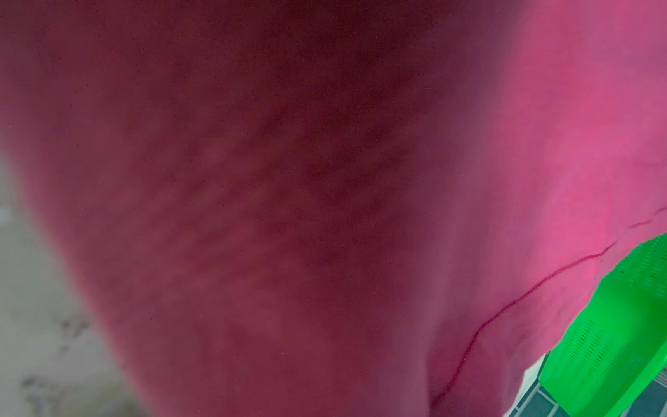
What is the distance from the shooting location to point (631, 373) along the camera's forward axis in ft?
0.964

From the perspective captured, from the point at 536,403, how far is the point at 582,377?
236 mm

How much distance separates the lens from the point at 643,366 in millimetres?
282

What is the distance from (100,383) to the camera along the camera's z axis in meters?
0.054

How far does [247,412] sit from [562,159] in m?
0.108

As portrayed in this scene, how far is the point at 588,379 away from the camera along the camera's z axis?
13.77 inches

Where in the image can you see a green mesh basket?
(638,318)

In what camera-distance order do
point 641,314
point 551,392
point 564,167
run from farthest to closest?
point 551,392 > point 641,314 > point 564,167

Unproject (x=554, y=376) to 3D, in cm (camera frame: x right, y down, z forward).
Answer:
(36.9, 26.1, 41.2)

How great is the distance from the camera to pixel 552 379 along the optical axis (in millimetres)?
417

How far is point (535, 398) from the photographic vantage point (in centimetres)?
52.9

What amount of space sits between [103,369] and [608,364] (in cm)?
50.8

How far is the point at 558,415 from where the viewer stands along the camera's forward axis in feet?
1.627

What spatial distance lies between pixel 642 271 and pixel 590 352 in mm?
122

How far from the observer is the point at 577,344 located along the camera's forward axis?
35.4 centimetres

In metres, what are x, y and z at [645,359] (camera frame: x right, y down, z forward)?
(0.361, 0.162, 0.280)

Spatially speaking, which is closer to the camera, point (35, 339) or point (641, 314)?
point (35, 339)

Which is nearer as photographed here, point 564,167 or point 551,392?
point 564,167
